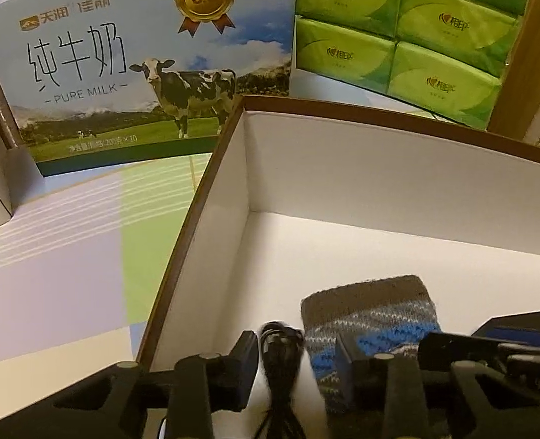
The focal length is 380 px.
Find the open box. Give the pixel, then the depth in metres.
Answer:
(408,191), 0.267 metres

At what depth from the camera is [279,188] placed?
0.958 ft

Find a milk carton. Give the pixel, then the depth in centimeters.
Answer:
[143,59], 28.0 centimeters

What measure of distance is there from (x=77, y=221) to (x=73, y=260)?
0.043 m

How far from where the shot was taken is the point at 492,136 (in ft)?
0.710

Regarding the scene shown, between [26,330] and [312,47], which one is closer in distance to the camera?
[26,330]

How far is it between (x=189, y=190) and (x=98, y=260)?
0.104 metres

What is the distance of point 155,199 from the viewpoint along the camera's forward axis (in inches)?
13.08

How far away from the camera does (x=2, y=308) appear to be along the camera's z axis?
258 mm

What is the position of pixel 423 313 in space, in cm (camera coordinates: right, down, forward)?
(10.1, 6.1, 22.6)

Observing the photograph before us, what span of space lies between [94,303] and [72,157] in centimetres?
16.2

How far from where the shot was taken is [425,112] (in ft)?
1.396

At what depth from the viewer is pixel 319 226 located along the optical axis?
309mm

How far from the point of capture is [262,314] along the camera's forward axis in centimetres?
26.1

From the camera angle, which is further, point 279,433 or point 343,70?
point 343,70

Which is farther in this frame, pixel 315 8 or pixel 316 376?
pixel 315 8

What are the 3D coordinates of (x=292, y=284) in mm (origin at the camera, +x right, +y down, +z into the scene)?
(17, 48, 276)

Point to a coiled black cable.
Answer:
(280,381)

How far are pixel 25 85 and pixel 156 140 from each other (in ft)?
0.471

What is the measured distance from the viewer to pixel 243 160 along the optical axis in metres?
0.266
